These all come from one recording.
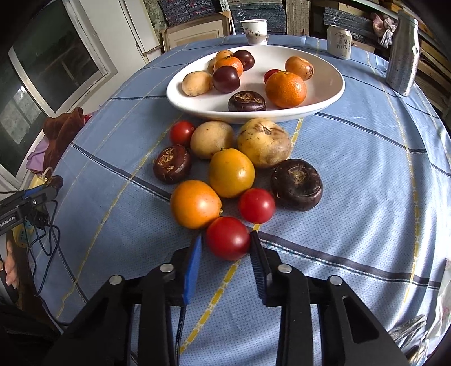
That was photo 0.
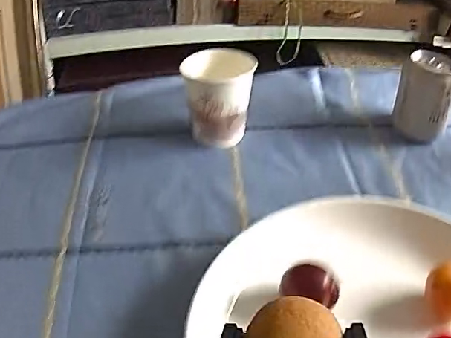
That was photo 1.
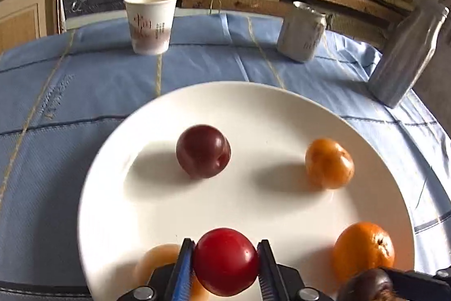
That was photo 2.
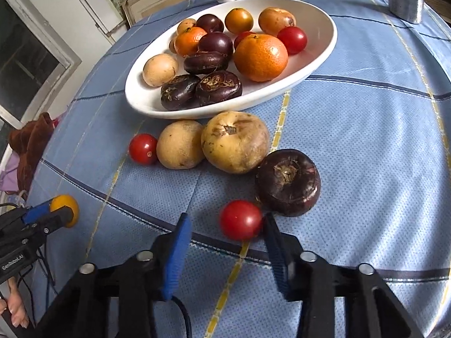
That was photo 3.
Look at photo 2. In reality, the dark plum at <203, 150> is 0.04 m wide.
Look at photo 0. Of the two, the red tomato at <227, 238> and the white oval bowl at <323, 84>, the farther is the white oval bowl.
